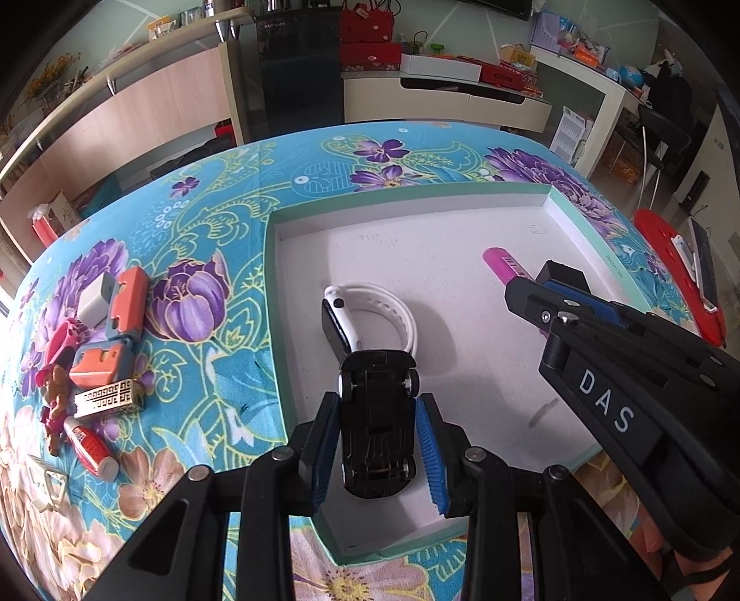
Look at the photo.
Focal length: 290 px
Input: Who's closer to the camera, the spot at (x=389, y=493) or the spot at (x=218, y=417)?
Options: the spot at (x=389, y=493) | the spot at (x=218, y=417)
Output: the spot at (x=389, y=493)
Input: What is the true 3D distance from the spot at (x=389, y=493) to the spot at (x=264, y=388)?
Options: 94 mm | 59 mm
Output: 94 mm
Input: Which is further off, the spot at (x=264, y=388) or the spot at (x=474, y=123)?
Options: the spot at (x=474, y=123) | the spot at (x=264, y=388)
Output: the spot at (x=474, y=123)
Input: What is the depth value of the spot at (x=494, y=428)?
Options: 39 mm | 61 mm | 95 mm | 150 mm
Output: 150 mm
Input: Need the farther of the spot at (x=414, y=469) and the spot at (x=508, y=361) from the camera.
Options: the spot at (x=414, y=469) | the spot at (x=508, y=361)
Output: the spot at (x=508, y=361)
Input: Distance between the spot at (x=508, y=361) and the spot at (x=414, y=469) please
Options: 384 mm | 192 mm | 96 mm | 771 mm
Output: 96 mm
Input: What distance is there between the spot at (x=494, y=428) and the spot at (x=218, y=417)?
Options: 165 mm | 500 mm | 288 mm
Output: 165 mm
